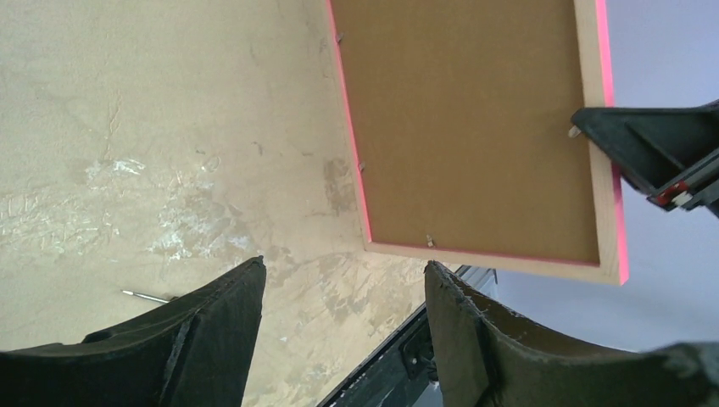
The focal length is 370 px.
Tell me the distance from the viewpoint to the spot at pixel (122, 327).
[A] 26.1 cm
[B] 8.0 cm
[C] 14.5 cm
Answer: B
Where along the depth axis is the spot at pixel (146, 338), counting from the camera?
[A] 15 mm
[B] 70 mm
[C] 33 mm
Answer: B
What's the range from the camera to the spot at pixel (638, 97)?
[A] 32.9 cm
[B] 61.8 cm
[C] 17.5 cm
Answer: B
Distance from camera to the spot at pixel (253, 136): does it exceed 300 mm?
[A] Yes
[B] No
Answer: A
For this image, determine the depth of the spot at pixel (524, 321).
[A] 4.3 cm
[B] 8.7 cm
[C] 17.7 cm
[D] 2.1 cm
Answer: B
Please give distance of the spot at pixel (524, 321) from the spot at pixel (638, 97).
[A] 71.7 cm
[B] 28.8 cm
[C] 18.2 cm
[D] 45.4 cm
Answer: A
